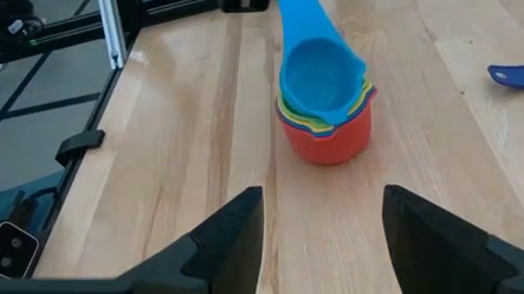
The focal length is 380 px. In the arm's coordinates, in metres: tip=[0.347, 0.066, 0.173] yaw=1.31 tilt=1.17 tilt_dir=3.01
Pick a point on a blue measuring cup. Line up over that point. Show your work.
Blue measuring cup: at (323, 69)
Where the gripper would land: below the image
Gap right in the image ≈ -0.005 m
Gap up in the image ≈ 0.194 m
Image right, in the arm's axes = (cos(yaw), sin(yaw)) = (cos(1.31), sin(1.31)) = (0.258, 0.966)
Image up, in the arm's axes = (-sin(yaw), cos(yaw)) = (-0.966, 0.258)
Move = gap right · image right + gap up · image up = -0.005 · (0.258, 0.966) + 0.194 · (-0.966, 0.258) = (-0.189, 0.045) m
Target = tip + move = (0.347, 0.066) + (-0.189, 0.045) = (0.158, 0.111) m
Distance to move = √((-0.189)² + 0.045²) = 0.194 m
Lined up before the move (within 0.02 m)? 0.194 ≥ 0.02, so no
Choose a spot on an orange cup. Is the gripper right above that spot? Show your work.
Orange cup: at (328, 150)
Where the gripper would land: below the image
Gap right in the image ≈ -0.016 m
Gap up in the image ≈ 0.155 m
Image right, in the arm's axes = (cos(yaw), sin(yaw)) = (cos(1.31), sin(1.31)) = (0.258, 0.966)
Image up, in the arm's axes = (-sin(yaw), cos(yaw)) = (-0.966, 0.258)
Move = gap right · image right + gap up · image up = -0.016 · (0.258, 0.966) + 0.155 · (-0.966, 0.258) = (-0.154, 0.025) m
Target = tip + move = (0.347, 0.066) + (-0.154, 0.025) = (0.193, 0.091) m
Distance to move = √((-0.154)² + 0.025²) = 0.156 m
Lined up (within 0.02 m)? 0.156 ≥ 0.02, so no
